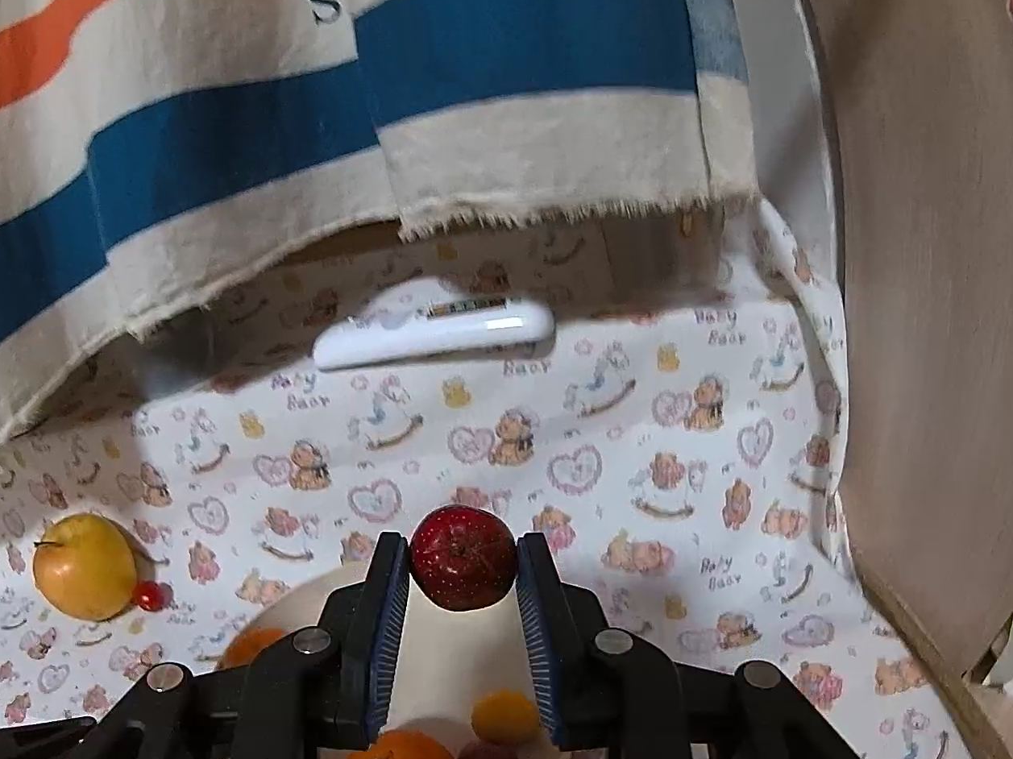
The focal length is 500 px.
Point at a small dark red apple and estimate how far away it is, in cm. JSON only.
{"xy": [463, 549], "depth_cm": 11.4}
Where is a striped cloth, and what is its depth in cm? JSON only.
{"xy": [92, 98], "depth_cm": 16.1}
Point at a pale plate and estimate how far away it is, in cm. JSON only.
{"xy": [454, 658], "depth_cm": 24.9}
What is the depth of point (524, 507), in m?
0.325
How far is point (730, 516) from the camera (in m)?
0.293
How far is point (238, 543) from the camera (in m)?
0.337
